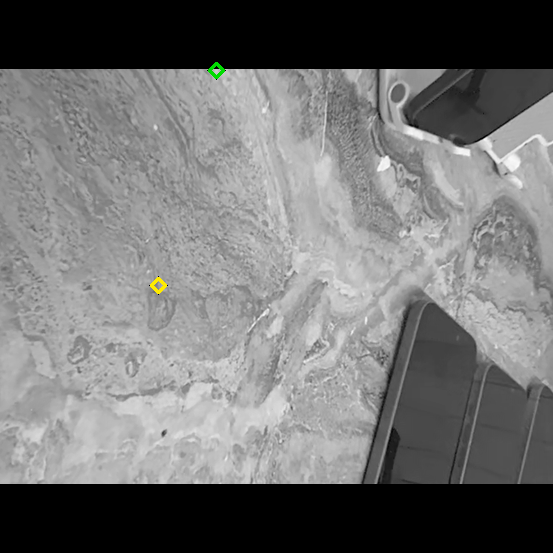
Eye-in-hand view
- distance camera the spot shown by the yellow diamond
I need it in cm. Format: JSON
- {"value_cm": 21.1}
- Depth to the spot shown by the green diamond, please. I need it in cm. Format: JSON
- {"value_cm": 23.0}
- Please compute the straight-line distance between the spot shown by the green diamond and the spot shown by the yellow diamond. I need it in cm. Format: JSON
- {"value_cm": 8.4}
